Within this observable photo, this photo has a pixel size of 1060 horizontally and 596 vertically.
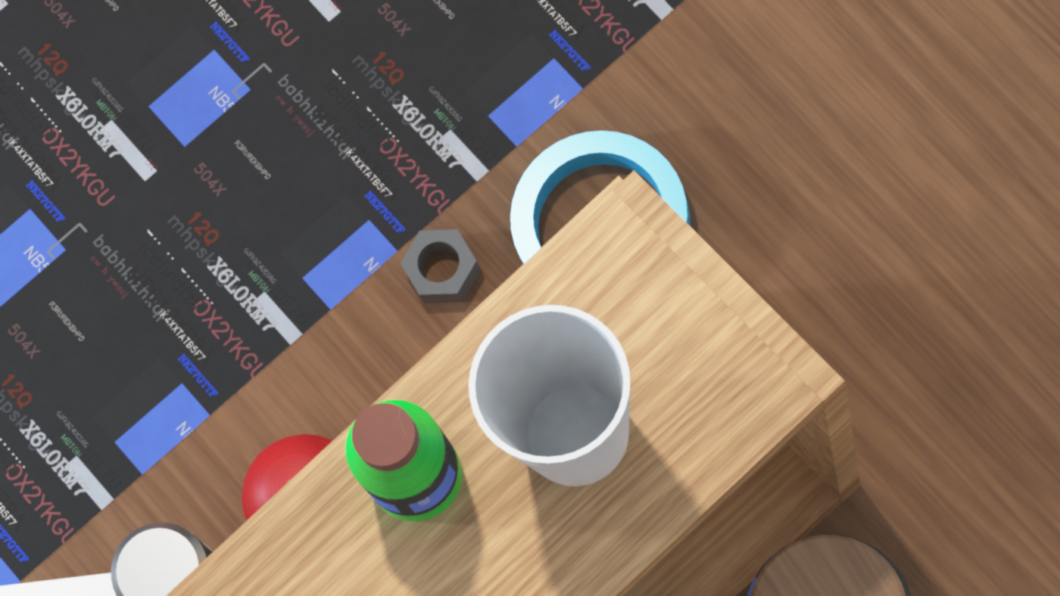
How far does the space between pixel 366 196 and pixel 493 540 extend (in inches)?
53.26

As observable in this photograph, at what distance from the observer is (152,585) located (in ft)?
5.807

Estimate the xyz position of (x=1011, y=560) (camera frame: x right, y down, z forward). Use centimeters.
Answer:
(26.8, 14.7, 185.0)

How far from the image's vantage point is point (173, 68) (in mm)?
3008

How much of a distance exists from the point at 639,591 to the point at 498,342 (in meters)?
0.353

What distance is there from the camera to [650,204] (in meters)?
1.657

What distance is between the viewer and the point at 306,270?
294.4 cm

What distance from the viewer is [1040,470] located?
186.1cm

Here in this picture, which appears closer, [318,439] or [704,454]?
[704,454]

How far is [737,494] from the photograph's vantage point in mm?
1864

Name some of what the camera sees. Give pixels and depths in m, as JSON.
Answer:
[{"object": "nut", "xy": [431, 246], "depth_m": 1.924}]

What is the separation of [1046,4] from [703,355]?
1.363 feet

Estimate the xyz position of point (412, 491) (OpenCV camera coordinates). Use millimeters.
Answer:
(-56, 91, 1568)

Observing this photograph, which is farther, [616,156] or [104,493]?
[104,493]

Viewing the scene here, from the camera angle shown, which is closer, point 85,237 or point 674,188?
point 674,188

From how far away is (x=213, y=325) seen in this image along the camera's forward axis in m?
2.942

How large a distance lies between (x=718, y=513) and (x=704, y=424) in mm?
245

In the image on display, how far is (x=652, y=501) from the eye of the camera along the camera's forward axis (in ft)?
5.312
